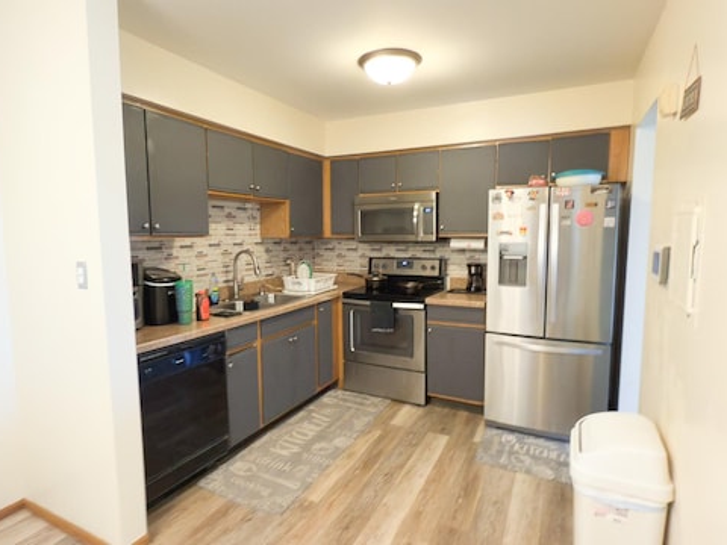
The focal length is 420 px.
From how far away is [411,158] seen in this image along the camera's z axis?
3.70 m

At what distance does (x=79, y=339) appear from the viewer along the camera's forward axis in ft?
5.78

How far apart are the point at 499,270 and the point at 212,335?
194cm

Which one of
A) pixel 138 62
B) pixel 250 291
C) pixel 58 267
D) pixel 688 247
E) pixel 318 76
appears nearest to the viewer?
pixel 688 247

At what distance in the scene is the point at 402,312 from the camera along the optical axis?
3398 millimetres

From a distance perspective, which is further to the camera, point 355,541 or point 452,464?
point 452,464

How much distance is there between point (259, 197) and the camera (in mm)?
3202

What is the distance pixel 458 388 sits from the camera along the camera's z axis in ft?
10.9

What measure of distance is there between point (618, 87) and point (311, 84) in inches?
85.6

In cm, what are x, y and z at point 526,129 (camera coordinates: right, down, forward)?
(125, -111, 333)

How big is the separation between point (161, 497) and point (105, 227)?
1.48 metres

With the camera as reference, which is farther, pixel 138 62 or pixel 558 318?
pixel 558 318

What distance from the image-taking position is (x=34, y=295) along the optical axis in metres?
1.91

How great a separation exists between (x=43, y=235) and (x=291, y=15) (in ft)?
5.13

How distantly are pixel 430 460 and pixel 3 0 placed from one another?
10.6 feet

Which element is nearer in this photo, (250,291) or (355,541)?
(355,541)

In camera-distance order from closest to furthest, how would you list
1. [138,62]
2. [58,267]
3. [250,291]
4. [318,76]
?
[58,267] → [138,62] → [318,76] → [250,291]

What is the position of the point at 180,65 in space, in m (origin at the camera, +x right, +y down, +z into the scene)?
(-1.11, -1.26, 2.51)

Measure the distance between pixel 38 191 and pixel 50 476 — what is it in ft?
4.50

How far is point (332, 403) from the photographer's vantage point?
3.45 metres

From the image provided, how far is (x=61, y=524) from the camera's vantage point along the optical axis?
1970 millimetres

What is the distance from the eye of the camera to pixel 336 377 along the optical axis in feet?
12.3

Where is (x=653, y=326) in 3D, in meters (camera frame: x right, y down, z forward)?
(1.28, 0.24, 1.95)
